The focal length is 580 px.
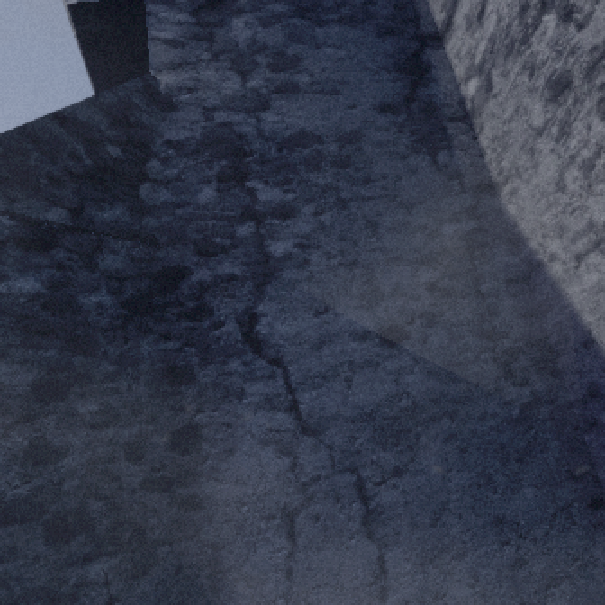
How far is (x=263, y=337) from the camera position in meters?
3.67

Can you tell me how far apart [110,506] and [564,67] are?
3405 millimetres

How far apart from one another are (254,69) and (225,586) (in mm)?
3426

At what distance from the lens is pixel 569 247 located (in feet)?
11.1

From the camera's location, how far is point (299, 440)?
348 centimetres

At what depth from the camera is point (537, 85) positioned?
11.3 ft

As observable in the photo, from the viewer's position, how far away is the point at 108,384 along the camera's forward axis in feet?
10.7

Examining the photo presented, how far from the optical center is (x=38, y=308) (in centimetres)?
318

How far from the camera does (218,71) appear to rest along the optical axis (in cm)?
435

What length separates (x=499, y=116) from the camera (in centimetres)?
397

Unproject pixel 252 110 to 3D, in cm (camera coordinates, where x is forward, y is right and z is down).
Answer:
(426, -35, -143)

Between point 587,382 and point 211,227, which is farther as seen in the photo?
point 211,227

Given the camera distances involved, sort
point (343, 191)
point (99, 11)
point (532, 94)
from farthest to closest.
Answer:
point (99, 11) > point (343, 191) > point (532, 94)

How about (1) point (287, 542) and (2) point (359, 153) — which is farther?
(2) point (359, 153)

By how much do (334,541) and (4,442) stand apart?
1.68m

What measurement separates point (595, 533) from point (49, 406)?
3.09 metres

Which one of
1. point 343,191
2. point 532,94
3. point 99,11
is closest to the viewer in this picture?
point 532,94

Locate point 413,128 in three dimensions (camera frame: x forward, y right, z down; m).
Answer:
(4.36, 0.88, -1.38)

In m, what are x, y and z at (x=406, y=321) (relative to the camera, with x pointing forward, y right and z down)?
(3.79, 0.70, 0.11)

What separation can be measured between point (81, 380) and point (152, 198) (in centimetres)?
128

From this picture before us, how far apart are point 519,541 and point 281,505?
4.57 feet

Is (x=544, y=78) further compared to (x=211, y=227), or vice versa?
(x=211, y=227)

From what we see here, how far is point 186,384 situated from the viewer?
3.54 meters
